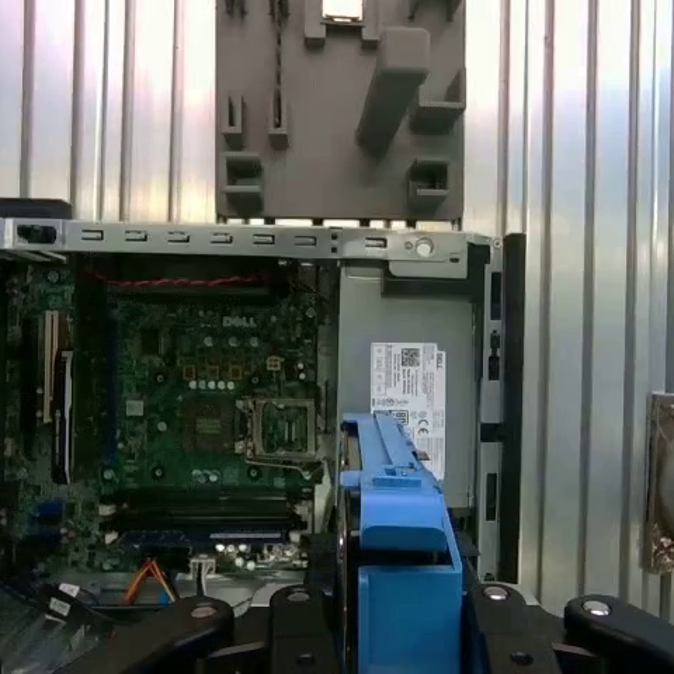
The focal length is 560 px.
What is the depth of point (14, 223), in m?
0.284
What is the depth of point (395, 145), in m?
0.467
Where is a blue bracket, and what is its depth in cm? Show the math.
Location: (407, 600)
Endpoints: (360, 547), (454, 538)
Apparent span = √((454 - 360)² + (547 - 538)²) = 94 px
Actual span ≈ 2.1 cm
Depth = focal length · actual span / apparent span = 560 · 2.1 / 94 = 12.5 cm
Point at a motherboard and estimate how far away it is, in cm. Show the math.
Location: (164, 421)
Endpoints: (6, 417), (328, 423)
Apparent span = √((328 - 6)² + (423 - 417)²) = 322 px
Actual span ≈ 25.3 cm
Depth = focal length · actual span / apparent span = 560 · 25.3 / 322 = 44.0 cm
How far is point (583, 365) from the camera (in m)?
0.489
